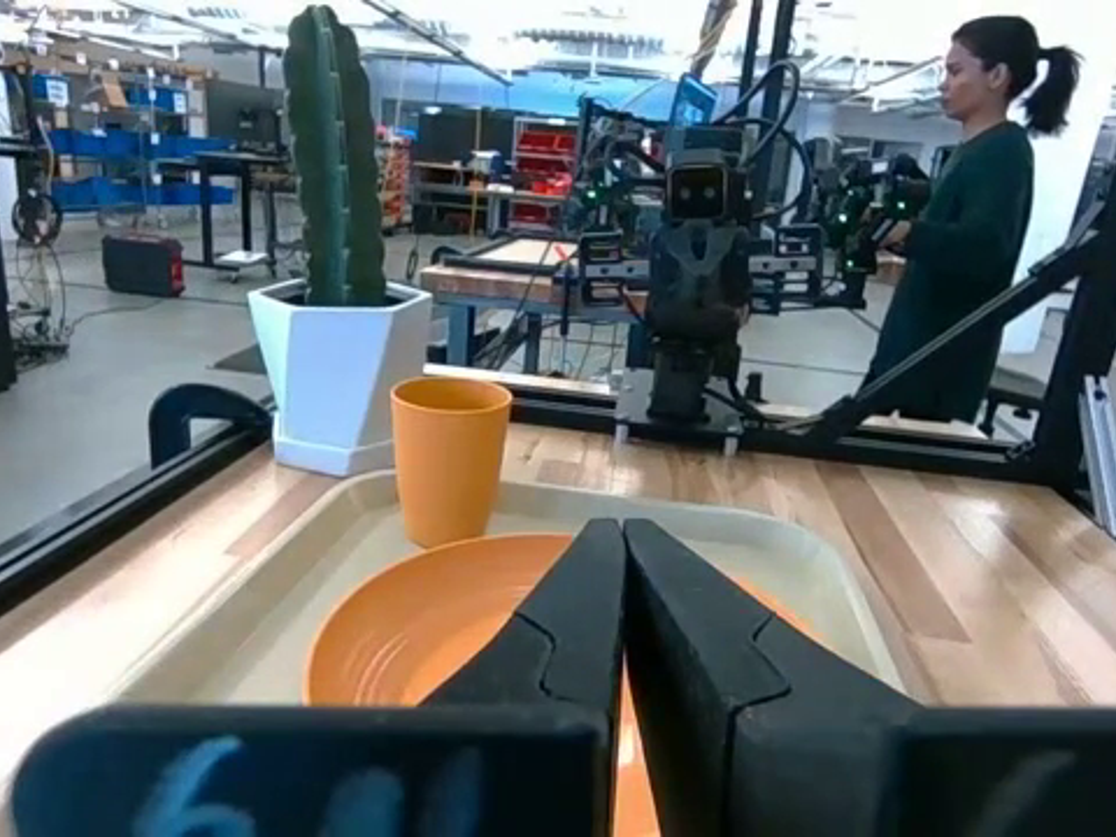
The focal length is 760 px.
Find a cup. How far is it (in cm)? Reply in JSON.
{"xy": [452, 415], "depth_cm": 46.1}
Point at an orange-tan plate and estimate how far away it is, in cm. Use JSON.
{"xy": [410, 626], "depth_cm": 40.2}
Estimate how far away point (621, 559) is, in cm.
8.9
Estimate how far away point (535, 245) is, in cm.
231.5
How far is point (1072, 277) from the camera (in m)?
0.672
